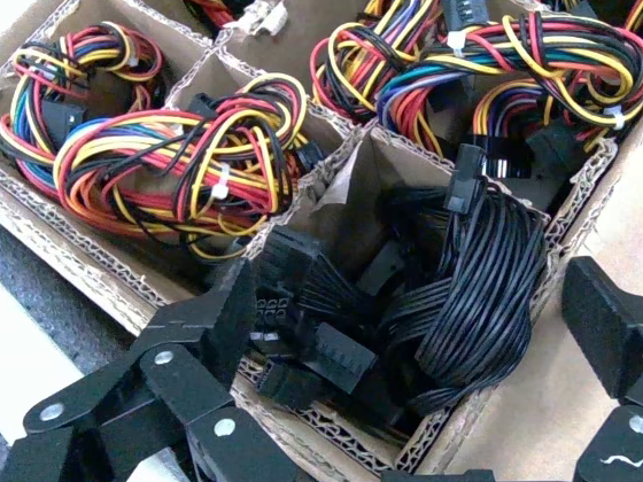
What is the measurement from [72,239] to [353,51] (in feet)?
0.427

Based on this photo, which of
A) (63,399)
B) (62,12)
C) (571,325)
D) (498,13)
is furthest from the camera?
(62,12)

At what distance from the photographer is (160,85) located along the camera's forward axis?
28.1cm

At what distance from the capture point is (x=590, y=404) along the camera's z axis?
153mm

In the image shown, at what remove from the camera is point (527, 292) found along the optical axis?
0.151 m

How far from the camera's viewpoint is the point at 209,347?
0.407 ft

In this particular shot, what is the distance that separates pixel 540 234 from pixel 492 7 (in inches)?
4.33

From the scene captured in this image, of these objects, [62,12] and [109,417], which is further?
[62,12]

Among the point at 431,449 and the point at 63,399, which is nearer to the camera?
the point at 63,399

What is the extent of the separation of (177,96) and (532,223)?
6.05 inches

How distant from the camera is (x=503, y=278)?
5.96 inches

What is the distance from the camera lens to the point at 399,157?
18.7 centimetres

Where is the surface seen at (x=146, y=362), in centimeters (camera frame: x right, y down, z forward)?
(-3.7, 2.6, 11.1)

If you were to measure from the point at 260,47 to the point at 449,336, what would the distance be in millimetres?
162

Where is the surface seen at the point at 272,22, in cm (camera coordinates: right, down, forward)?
(-2.2, -10.1, 23.4)

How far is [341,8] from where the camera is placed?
25.6 centimetres

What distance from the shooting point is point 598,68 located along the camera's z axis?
0.150 metres
